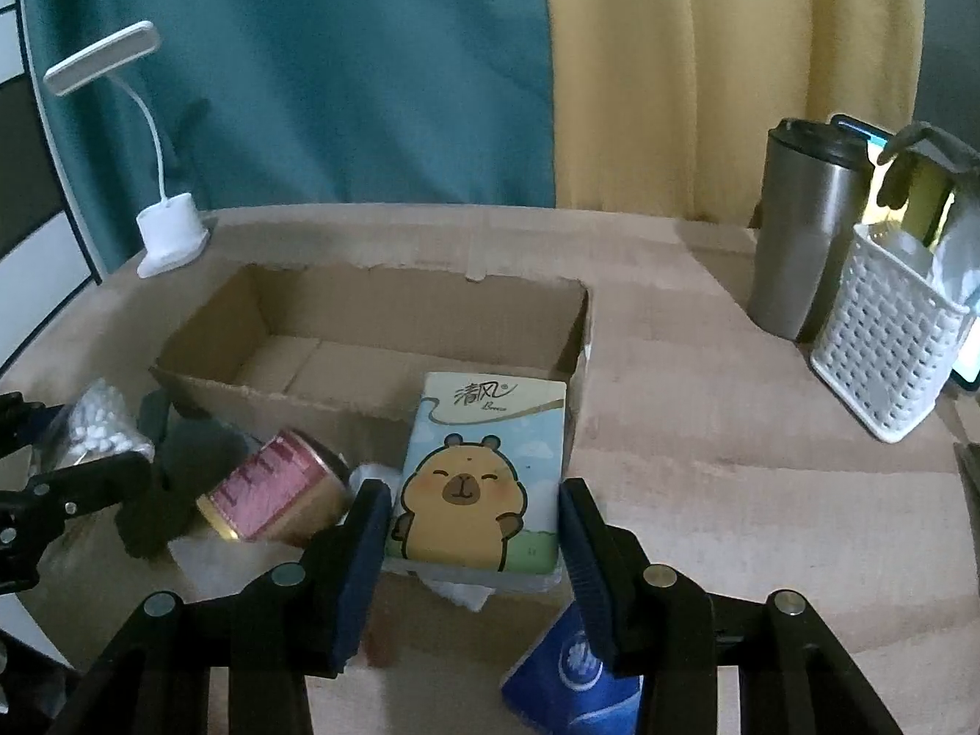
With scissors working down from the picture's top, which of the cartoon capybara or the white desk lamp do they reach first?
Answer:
The white desk lamp
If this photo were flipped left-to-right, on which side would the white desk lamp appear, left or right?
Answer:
Right
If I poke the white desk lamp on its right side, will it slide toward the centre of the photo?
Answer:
No
